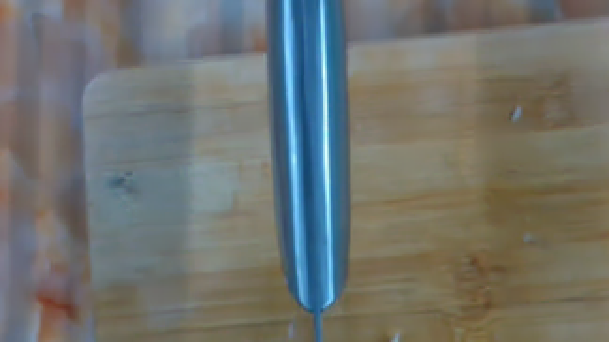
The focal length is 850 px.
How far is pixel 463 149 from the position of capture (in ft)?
0.993

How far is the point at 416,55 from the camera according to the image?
30.9cm

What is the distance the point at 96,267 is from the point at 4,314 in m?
0.047

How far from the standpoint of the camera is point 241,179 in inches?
12.12

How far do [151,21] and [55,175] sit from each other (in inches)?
2.78

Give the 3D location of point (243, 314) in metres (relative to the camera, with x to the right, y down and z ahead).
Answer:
(-0.022, 0.051, 0.300)

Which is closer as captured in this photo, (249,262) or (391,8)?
(249,262)

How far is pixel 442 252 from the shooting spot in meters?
0.298

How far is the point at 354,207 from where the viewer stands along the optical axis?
30.3 cm

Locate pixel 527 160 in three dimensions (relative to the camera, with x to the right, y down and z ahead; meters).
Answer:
(0.079, -0.004, 0.300)

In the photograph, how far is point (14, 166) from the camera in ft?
1.093

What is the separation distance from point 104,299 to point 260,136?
0.081m

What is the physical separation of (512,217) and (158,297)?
0.423 feet

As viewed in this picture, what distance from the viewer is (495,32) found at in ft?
1.012

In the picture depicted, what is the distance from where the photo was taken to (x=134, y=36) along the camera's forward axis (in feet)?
1.105

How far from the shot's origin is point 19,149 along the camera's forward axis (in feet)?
1.096

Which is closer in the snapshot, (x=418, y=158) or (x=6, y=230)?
(x=418, y=158)

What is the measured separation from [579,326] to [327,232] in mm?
158

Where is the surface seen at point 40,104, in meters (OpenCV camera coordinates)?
(-0.103, -0.026, 0.336)

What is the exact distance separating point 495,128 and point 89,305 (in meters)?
0.165
